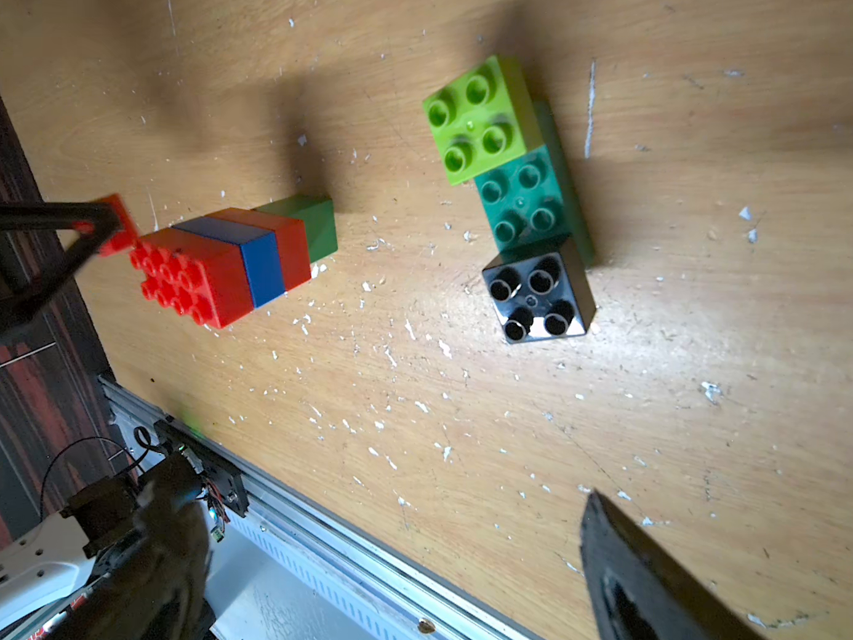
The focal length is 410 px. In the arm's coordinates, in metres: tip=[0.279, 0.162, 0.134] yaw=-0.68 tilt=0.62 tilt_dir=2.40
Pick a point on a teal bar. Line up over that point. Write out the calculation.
Teal bar: at (532, 200)
Going straight down, the gripper lands at: (519, 345)
Error right in the image ≈ -0.009 m (as if seen from straight overhead; perspective puts the point's pixel right of the landing spot)
Error up in the image ≈ 0.048 m
Image right, in the arm's axes = (cos(yaw), sin(yaw)) = (cos(-0.68), sin(-0.68)) = (0.778, -0.629)
Image up, in the arm's axes = (-sin(yaw), cos(yaw)) = (0.629, 0.778)
Move = error right × image right + error up × image up = -0.009 × (0.778, -0.629) + 0.048 × (0.629, 0.778) = (0.023, 0.043) m
Goal = tip + move = (0.279, 0.162) + (0.023, 0.043) = (0.302, 0.205) m
Distance to move = √(0.023² + 0.043²) = 0.049 m
Lined up already (within 0.02 m)? 0.049 ≥ 0.02, so no
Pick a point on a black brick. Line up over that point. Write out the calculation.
Black brick: at (535, 293)
Going straight down, the gripper lands at: (519, 345)
Error right in the image ≈ 0.003 m
Error up in the image ≈ 0.022 m
Image right, in the arm's axes = (cos(yaw), sin(yaw)) = (cos(-0.68), sin(-0.68)) = (0.778, -0.629)
Image up, in the arm's axes = (-sin(yaw), cos(yaw)) = (0.629, 0.778)
Move = error right × image right + error up × image up = 0.003 × (0.778, -0.629) + 0.022 × (0.629, 0.778) = (0.016, 0.015) m
Goal = tip + move = (0.279, 0.162) + (0.016, 0.015) = (0.295, 0.177) m
Distance to move = √(0.016² + 0.015²) = 0.022 m
Lined up already (within 0.02 m)? 0.022 ≥ 0.02, so no
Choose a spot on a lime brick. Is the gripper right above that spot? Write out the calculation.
Lime brick: at (477, 117)
Going straight down, the gripper lands at: (519, 345)
Error right in the image ≈ -0.025 m
Error up in the image ≈ 0.076 m
Image right, in the arm's axes = (cos(yaw), sin(yaw)) = (cos(-0.68), sin(-0.68)) = (0.778, -0.629)
Image up, in the arm's axes = (-sin(yaw), cos(yaw)) = (0.629, 0.778)
Move = error right × image right + error up × image up = -0.025 × (0.778, -0.629) + 0.076 × (0.629, 0.778) = (0.028, 0.075) m
Goal = tip + move = (0.279, 0.162) + (0.028, 0.075) = (0.307, 0.237) m
Distance to move = √(0.028² + 0.075²) = 0.080 m
Lined up (within 0.02 m)? 0.080 ≥ 0.02, so no
